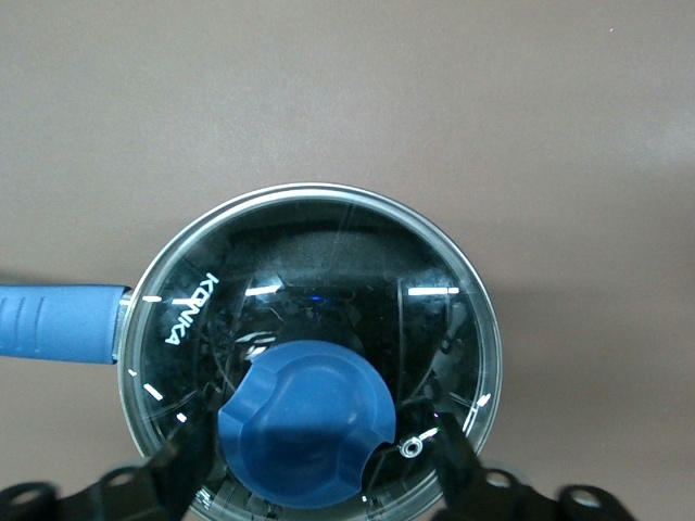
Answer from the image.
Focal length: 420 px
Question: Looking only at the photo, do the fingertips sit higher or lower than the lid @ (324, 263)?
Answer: Lower

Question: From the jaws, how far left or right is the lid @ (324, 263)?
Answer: Left by 0.1 centimetres

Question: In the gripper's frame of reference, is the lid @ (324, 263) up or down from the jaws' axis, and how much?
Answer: Up by 6.2 centimetres

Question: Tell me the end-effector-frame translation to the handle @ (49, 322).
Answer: Left by 12.7 centimetres, up by 3.4 centimetres, forward by 2.8 centimetres

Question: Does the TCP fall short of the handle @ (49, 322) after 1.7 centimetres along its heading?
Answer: Yes

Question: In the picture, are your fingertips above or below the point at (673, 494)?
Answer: Above

